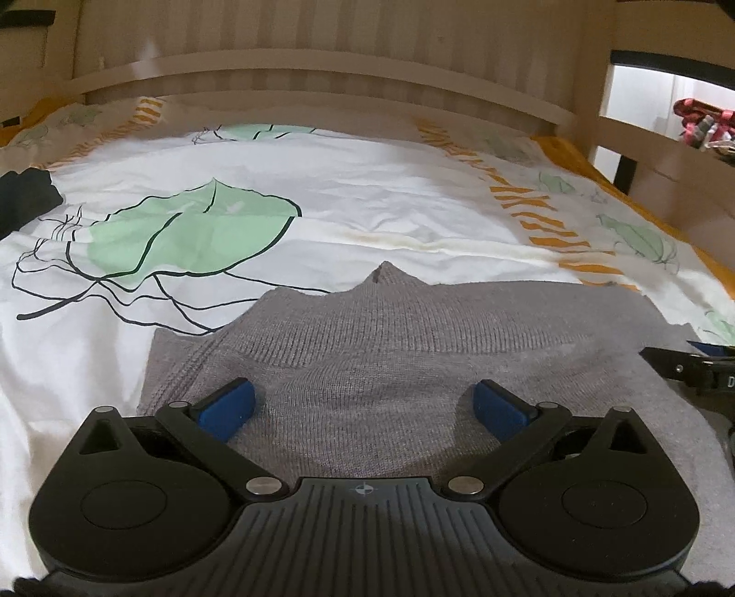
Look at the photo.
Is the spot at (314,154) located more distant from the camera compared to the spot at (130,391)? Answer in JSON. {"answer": true}
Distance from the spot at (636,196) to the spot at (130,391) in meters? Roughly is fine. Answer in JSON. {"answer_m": 1.13}
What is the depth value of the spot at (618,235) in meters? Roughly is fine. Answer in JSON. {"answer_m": 0.41}
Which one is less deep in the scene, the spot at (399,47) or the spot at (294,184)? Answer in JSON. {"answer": "spot at (294,184)"}
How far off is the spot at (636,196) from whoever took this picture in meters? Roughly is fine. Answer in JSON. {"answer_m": 0.72}
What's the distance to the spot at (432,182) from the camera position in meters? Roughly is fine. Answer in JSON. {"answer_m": 0.46}
